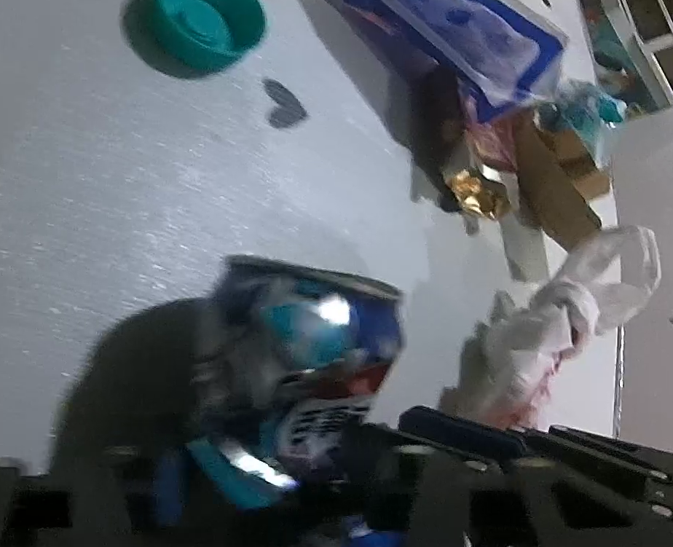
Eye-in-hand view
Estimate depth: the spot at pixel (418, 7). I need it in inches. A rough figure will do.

11 in, roughly.

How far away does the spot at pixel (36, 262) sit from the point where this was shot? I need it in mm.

150 mm or so.

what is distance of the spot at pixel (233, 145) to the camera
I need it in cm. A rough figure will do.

I'd estimate 21 cm.

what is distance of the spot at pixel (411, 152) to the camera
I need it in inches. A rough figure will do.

The spot at pixel (411, 152) sits about 12 in away.

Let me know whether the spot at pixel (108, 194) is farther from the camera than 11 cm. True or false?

True.

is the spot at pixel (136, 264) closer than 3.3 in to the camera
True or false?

False.

